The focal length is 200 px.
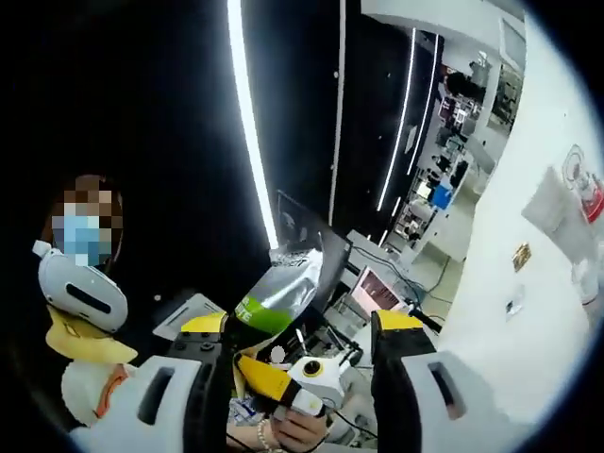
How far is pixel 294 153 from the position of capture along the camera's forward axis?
8.250ft

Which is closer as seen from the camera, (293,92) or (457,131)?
(293,92)

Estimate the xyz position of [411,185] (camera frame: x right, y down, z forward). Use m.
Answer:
(3.324, -1.237, 5.216)

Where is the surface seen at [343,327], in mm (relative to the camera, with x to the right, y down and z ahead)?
(1144, 2650, 4717)

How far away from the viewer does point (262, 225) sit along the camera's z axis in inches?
109.93

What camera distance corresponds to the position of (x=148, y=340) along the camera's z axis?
2.00m

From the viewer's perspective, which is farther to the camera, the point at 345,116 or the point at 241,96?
the point at 345,116

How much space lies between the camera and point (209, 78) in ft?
4.18

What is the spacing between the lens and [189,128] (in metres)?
1.44

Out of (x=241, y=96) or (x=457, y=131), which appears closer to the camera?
(x=241, y=96)

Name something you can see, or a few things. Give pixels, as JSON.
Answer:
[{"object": "bottle group", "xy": [594, 200]}, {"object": "table", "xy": [528, 321]}]

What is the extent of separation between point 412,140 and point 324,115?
3.94 m

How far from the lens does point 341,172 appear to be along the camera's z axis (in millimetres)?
3565

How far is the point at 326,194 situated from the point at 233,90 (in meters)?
2.44

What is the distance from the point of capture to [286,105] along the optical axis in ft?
6.48

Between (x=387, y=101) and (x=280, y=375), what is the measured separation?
451.5 centimetres

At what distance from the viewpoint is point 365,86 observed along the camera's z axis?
2621mm

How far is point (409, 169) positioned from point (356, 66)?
12.802 feet
